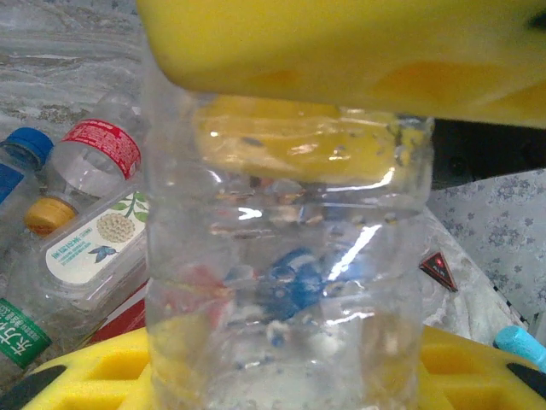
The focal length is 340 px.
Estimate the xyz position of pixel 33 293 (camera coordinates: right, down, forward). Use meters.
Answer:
(-0.140, 0.051, 0.191)

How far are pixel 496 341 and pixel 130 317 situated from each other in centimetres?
46.8

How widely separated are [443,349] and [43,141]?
0.304 metres

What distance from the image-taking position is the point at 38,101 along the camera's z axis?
32.9 centimetres

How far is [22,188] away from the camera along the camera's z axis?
22.4 centimetres

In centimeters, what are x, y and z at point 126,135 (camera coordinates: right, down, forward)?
(-12.7, -5.9, 28.1)

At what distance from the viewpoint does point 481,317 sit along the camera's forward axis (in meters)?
0.469

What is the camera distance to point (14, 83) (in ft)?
1.075

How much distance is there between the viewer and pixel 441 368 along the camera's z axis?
2.79 inches

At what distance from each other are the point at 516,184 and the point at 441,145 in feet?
1.827

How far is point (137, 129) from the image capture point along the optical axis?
11.64 inches

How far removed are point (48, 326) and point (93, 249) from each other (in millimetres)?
49

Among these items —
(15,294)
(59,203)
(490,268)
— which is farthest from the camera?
(490,268)

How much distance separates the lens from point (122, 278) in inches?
8.62

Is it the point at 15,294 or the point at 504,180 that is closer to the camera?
the point at 15,294

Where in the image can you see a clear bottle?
[287, 256]

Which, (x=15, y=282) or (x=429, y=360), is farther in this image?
(x=15, y=282)

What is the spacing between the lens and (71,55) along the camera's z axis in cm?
38.7
